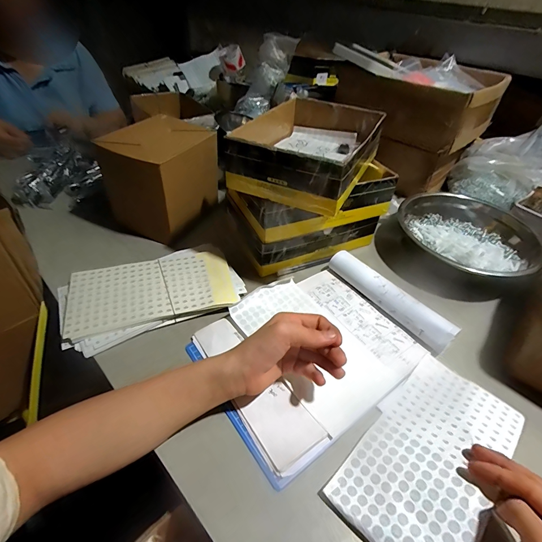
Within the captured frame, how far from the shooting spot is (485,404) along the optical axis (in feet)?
1.262

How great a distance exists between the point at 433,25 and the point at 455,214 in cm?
49.4

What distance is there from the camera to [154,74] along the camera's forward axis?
4.164 feet

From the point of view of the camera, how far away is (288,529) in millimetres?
306

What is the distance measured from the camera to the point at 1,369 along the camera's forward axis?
503 millimetres

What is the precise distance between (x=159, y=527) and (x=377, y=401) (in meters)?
0.280

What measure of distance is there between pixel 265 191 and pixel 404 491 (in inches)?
14.87

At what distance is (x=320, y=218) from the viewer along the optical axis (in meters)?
0.513

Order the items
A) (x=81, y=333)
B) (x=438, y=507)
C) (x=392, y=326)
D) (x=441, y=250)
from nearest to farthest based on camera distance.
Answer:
(x=438, y=507) < (x=81, y=333) < (x=392, y=326) < (x=441, y=250)

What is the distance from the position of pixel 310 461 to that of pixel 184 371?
168 millimetres

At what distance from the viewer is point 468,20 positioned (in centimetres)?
72.5

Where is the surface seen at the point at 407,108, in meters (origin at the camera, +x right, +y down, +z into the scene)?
(0.282, -0.336, 0.660)

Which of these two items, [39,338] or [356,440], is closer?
[356,440]

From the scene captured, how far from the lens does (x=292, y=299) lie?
1.673 feet

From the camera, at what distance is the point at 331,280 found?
538 mm

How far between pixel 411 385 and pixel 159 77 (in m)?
1.424

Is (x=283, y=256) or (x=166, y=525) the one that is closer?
(x=166, y=525)

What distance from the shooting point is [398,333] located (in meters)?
0.468

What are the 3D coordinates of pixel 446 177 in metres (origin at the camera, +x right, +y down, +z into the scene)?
(0.438, -0.232, 0.797)

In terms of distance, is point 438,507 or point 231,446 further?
point 231,446

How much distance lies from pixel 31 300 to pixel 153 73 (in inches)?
44.87

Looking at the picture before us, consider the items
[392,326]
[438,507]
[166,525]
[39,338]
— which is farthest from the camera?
[39,338]

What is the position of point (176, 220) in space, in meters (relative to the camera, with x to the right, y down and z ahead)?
(-0.173, -0.093, 0.588)
